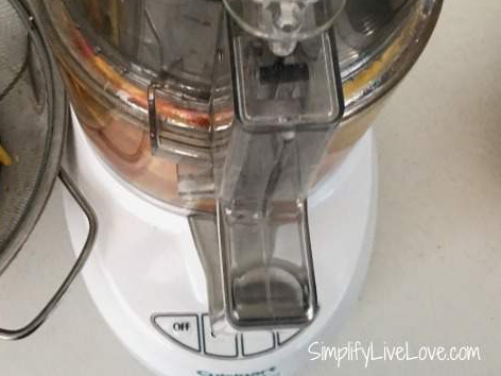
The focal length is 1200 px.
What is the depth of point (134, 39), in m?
0.59
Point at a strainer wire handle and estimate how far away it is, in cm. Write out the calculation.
Position in the image: (58, 292)
Endpoints: (1, 337), (92, 209)
Span in pixels = √((92 - 1)² + (337 - 209)²) = 157 px
True span ≈ 9.0 cm
Depth = focal length · true span / span in pixels = 1200 · 9.0 / 157 = 68.8 cm
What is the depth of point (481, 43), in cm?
79.0
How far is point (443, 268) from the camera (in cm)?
73.3
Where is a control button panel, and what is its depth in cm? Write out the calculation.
Position in the image: (221, 343)
Endpoints: (153, 324), (290, 340)
Span in pixels = √((290 - 153)² + (340 - 324)²) = 138 px
True span ≈ 7.5 cm
Depth = focal length · true span / span in pixels = 1200 · 7.5 / 138 = 65.2 cm
